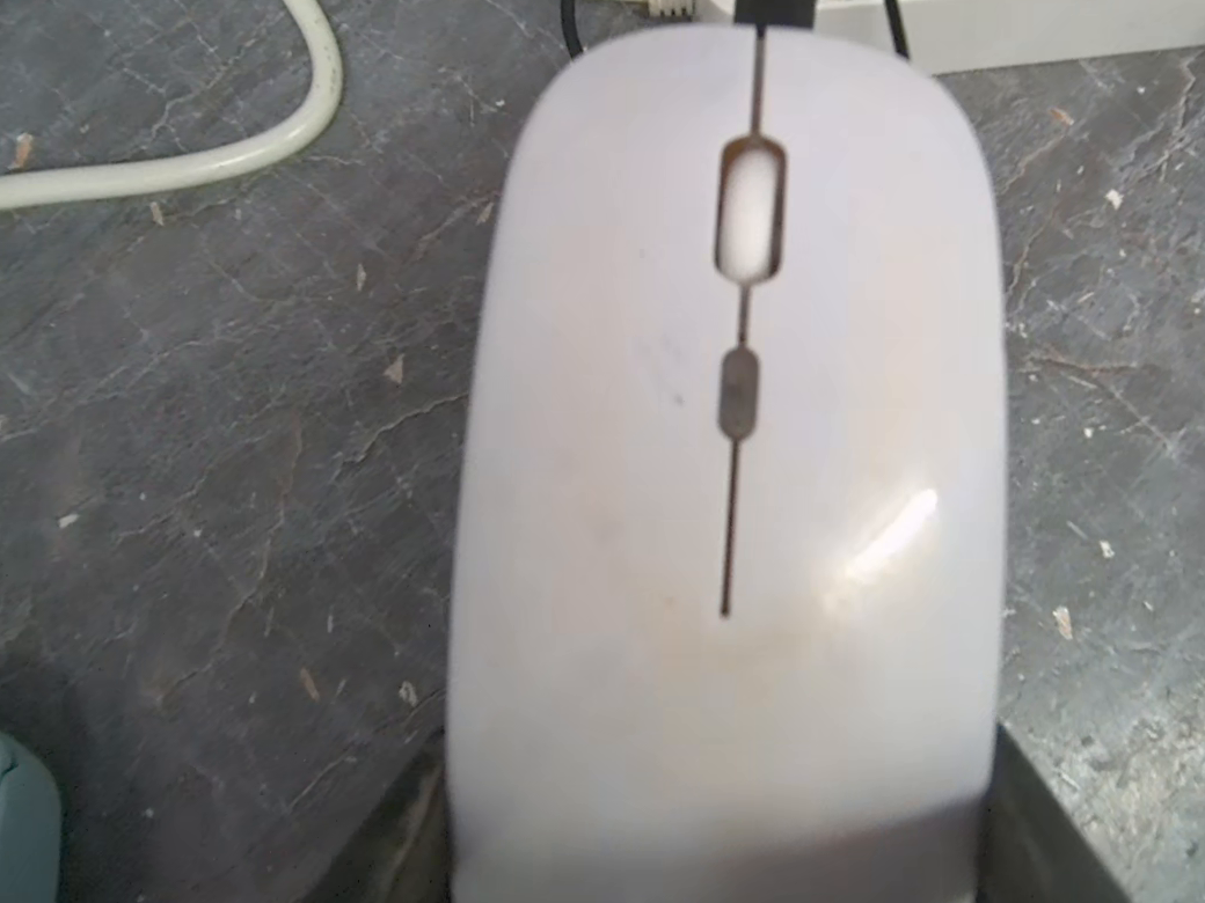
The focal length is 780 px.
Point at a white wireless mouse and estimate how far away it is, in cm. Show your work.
Location: (727, 570)
Edges: (459, 531), (1003, 556)
Size in pixels = sqrt((1003 - 459)^2 + (556 - 531)^2) = 545 px
True size: about 5.6 cm
Distance = focal length * true size / size in pixels = 780 * 5.6 / 545 = 8.0 cm
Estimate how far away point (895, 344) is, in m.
0.080
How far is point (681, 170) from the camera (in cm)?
8.4
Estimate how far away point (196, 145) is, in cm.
19.5
